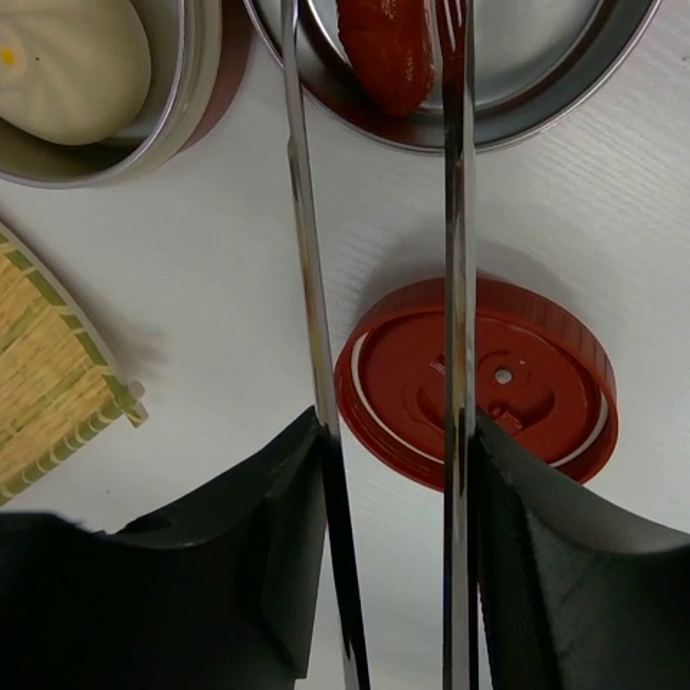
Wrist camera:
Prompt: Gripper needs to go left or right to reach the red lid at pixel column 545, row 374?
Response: right

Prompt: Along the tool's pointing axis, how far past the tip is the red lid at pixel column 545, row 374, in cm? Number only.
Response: 5.1

